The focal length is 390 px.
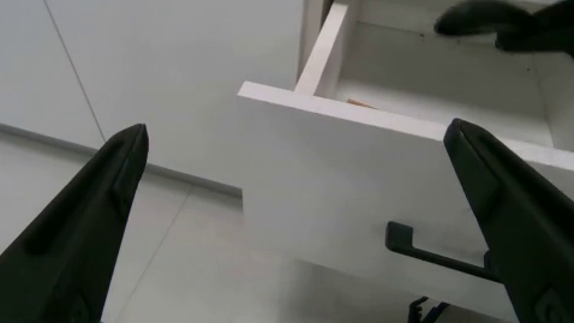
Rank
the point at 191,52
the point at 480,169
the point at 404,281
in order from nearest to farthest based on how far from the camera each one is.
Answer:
the point at 480,169
the point at 404,281
the point at 191,52

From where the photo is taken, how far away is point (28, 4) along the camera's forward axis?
569 millimetres

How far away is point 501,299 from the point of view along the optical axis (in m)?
0.377

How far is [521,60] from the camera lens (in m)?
0.627

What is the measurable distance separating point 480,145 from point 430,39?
0.598 m

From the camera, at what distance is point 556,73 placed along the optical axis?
548mm

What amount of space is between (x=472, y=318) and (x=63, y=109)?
2.749 feet

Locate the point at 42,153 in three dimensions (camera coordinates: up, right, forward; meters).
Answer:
(0.020, -0.576, 0.897)

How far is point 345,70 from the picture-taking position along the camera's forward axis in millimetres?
592

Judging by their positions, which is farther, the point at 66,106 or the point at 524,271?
the point at 66,106

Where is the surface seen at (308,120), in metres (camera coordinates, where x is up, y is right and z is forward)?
(0.030, 0.015, 0.287)

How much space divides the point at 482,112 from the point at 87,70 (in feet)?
1.996

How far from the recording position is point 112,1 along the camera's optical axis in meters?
0.525

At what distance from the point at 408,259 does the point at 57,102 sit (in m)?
0.672

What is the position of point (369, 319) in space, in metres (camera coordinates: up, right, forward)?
(-0.279, 0.143, 0.696)

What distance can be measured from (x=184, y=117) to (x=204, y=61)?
125 mm

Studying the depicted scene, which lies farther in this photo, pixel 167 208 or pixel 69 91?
pixel 167 208

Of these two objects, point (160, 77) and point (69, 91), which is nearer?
point (160, 77)

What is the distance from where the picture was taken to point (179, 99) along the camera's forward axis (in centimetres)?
61.9

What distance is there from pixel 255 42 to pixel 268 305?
18.00 inches

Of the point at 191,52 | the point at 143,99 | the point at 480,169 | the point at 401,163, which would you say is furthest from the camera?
the point at 143,99

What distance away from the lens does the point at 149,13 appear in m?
0.523

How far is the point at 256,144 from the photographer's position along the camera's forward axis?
0.320 meters
